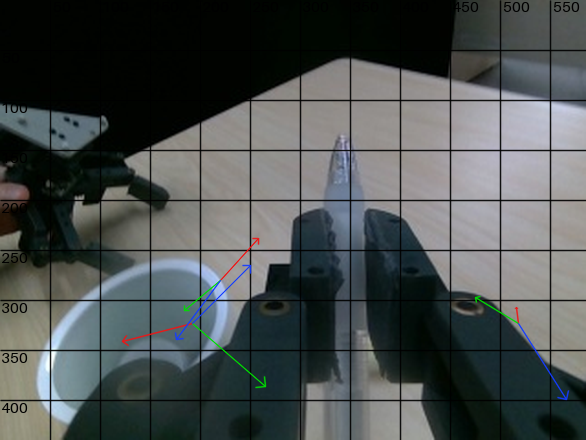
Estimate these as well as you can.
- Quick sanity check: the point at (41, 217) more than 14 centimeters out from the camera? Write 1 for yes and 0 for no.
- 1
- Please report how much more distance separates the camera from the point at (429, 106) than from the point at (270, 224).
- Depth difference is 11.2 centimeters.
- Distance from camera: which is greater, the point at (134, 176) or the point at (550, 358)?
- The point at (134, 176) sits farther back.
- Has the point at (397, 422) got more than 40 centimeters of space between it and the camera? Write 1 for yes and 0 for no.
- 0
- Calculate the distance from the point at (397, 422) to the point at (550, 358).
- It's about 9.6 centimeters.
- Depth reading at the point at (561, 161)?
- It's about 35.4 centimeters away.
